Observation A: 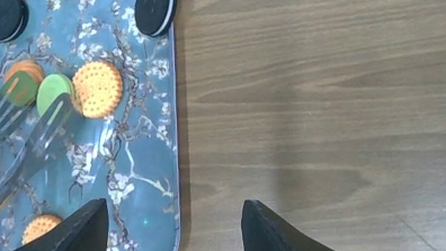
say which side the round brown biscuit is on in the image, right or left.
Left.
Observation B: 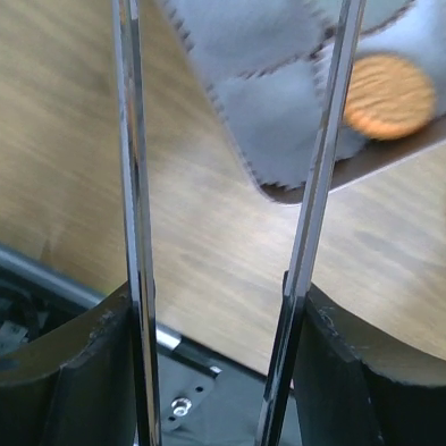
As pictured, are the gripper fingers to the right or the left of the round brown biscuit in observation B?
Left.
